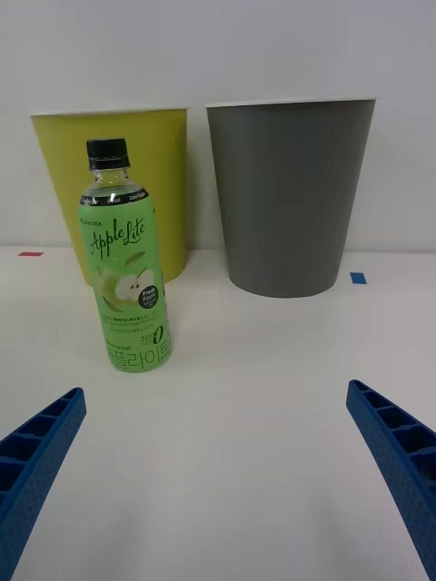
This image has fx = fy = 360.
(1) Which sits closer to the camera, the spot at (x=342, y=320) or the spot at (x=101, y=236), in this frame?
Solution: That's the spot at (x=101, y=236).
(2) At which pixel can you see the gray bin, and how far away, in centimetres?
Solution: (x=289, y=195), 40.1 centimeters
(3) At which pixel can you see the light green bin, and how far away, in centimetres?
Solution: (x=171, y=182), 46.3 centimeters
(4) Point to the translucent green plastic bottle, then give the depth in centimetres.
Solution: (x=124, y=265), 29.1 centimeters
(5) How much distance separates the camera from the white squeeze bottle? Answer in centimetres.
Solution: I don't see any white squeeze bottle in this image.
(6) Depth reading at the spot at (x=128, y=280)? Answer in centimetres.
Solution: 29.7 centimeters, roughly.
